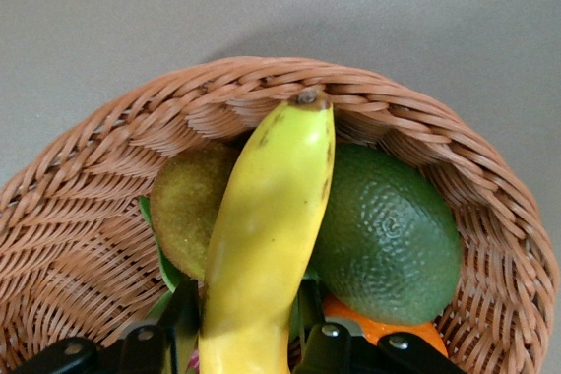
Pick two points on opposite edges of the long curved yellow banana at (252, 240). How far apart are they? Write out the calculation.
Real size ~ 3.6 cm
Endpoints: (212, 232), (310, 252)
Size in the image = sqrt((310 - 212)**2 + (252 - 232)**2) = 100 px
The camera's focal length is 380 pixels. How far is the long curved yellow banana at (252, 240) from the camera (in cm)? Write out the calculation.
Distance = focal length * real size / size in the image = 380 * 3.6 / 100 = 13.7 cm
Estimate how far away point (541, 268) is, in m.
0.152
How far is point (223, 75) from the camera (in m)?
0.138
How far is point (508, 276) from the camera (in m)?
0.160
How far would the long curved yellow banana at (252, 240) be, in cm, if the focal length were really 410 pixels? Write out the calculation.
Distance = focal length * real size / size in the image = 410 * 3.6 / 100 = 14.8 cm
